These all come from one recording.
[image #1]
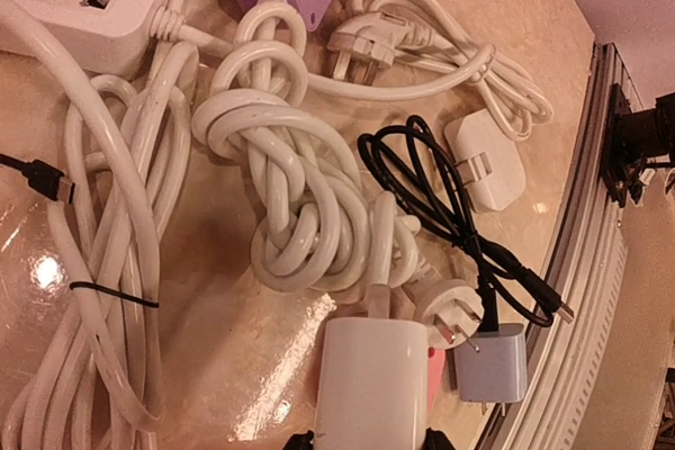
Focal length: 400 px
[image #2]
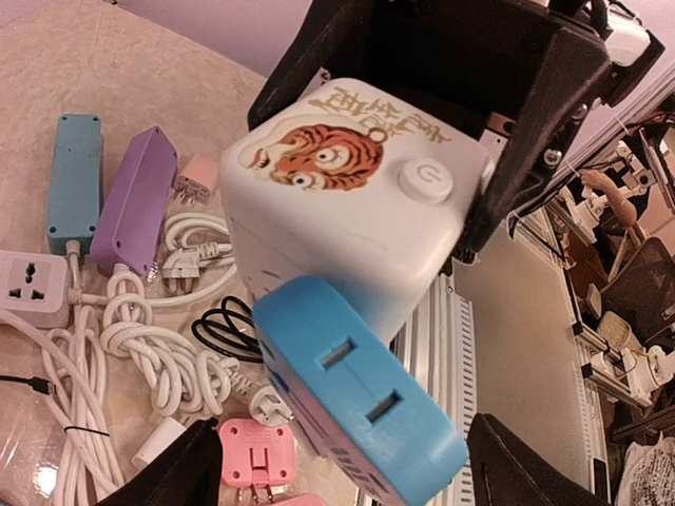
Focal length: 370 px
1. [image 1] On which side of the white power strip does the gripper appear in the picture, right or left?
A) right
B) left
A
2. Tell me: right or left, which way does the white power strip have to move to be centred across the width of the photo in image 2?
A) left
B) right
B
